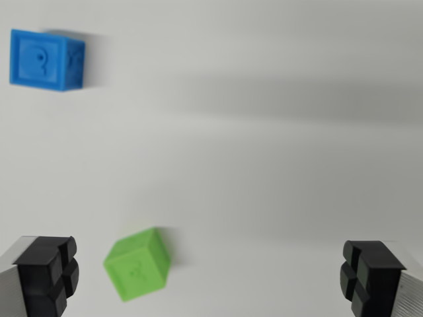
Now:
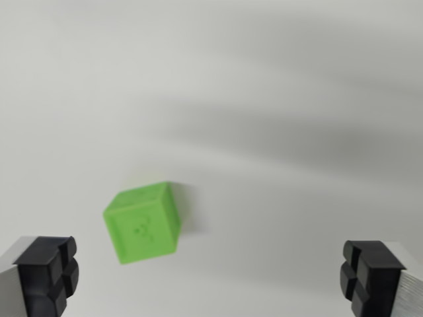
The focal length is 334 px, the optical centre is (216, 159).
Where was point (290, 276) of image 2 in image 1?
[269, 293]
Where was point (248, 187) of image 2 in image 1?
[221, 223]
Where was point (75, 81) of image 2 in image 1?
[71, 158]
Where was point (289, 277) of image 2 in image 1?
[268, 293]
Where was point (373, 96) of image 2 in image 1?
[310, 138]
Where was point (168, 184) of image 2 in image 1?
[155, 229]
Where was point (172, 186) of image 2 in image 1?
[158, 230]
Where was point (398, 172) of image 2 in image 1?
[343, 196]
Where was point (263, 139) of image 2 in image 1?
[227, 183]
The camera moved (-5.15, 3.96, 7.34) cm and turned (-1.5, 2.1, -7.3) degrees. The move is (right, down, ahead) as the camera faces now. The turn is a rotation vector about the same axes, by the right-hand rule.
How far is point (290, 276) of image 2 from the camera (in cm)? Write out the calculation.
In image 1: (269, 293)
Lens distortion: small
Without the rotation = (269, 293) rotated by (1.5, -2.1, 7.3) degrees = (239, 287)
Parallax in x = 239 - 290 = -51 px
Pixels from centre = 239 - 216 = 23 px
Depth = (focal length · move right - pixels from centre · move ahead) / parallax = (334 · (-5.15) - 23 · 7.34) / (-51) = (-1720.1 - 168.82) / (-51) = -1888.92 / (-51) = 37.0 cm
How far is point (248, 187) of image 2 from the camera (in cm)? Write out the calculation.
In image 1: (221, 223)
Lens distortion: small
Without the rotation = (221, 223) rotated by (1.5, -2.1, 7.3) degrees = (201, 213)
Parallax in x = 201 - 248 = -47 px
Pixels from centre = 201 - 216 = -15 px
Depth = (focal length · move right - pixels from centre · move ahead) / parallax = (334 · (-5.15) - (-15) · 7.34) / (-47) = (-1720.1 - (-110.1)) / (-47) = -1610 / (-47) = 34.3 cm
